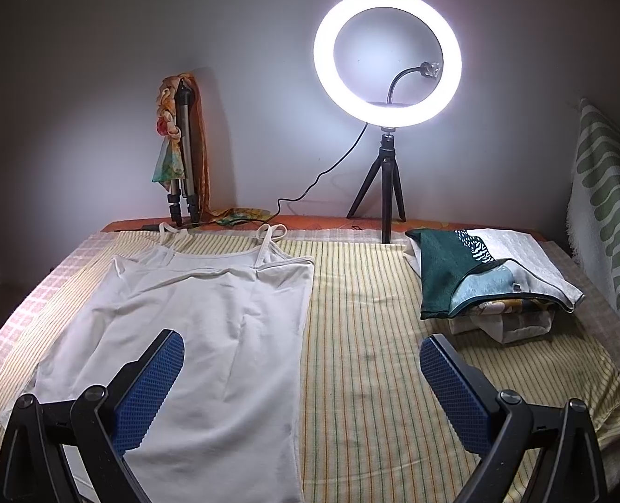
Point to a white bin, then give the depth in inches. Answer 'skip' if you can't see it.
skip
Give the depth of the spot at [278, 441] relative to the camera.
8.5 inches
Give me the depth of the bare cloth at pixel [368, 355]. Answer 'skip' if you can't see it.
12.1 inches
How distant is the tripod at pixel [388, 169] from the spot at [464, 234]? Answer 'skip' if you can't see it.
7.4 inches
